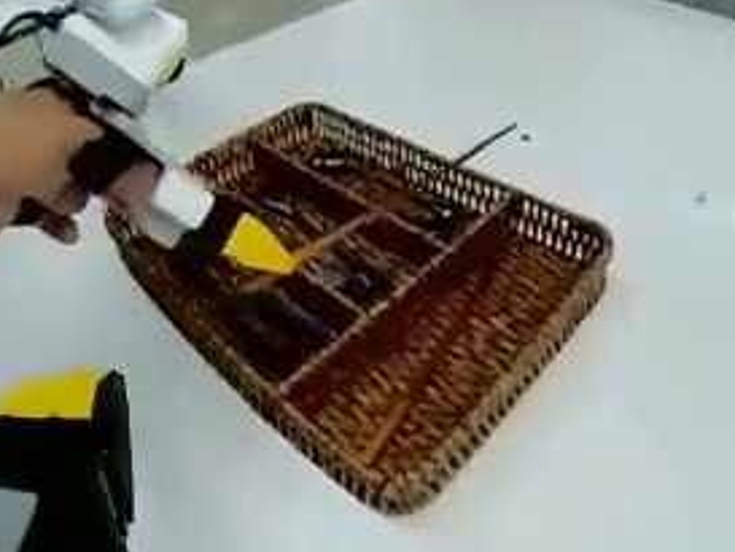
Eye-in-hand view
Prompt: Report the depth value at pixel x=504, y=421. Give it in cm. No need to be exact.
Response: Depth: 36 centimeters.

Prompt: Report the depth value at pixel x=98, y=308. Give it in cm. No need to be exact.
Response: Depth: 46 centimeters.

Prompt: Report the depth value at pixel x=566, y=472. Give it in cm. No need to be exact.
Response: Depth: 33 centimeters.

